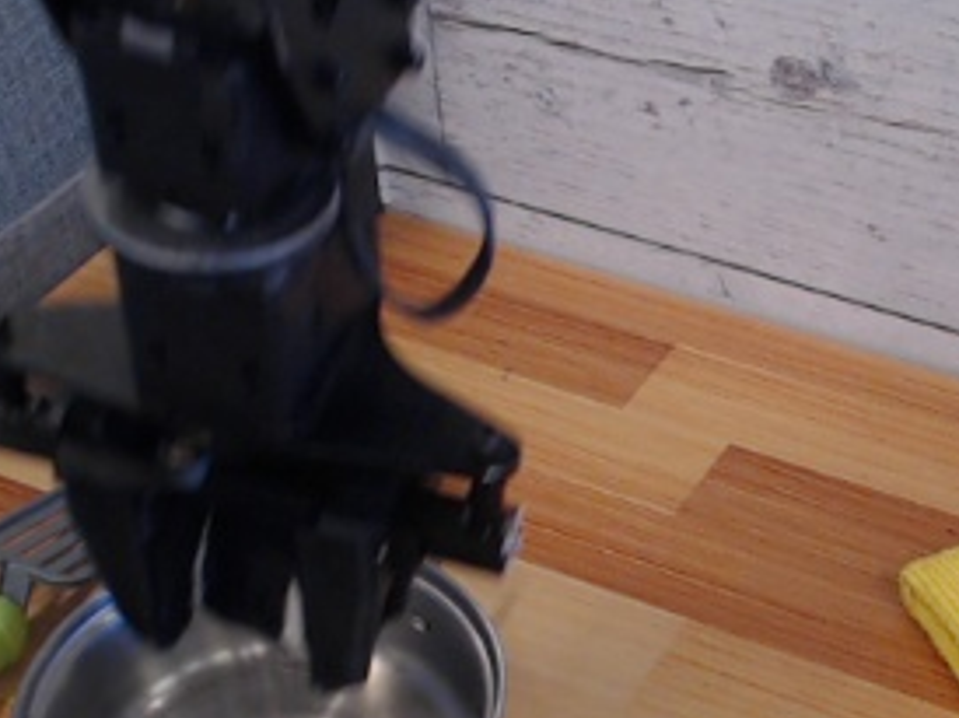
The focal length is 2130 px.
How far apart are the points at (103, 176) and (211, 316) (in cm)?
2.8
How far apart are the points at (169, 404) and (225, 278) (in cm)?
4.2
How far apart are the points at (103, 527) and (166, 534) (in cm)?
1.6
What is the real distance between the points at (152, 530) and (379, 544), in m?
0.051
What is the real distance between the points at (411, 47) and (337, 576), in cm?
9.6
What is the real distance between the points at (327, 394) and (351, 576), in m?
0.033
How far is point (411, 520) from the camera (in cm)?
38.5
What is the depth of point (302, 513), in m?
0.391
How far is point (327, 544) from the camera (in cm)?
38.1
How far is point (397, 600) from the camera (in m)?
0.425
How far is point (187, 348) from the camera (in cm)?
35.7
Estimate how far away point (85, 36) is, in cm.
31.5
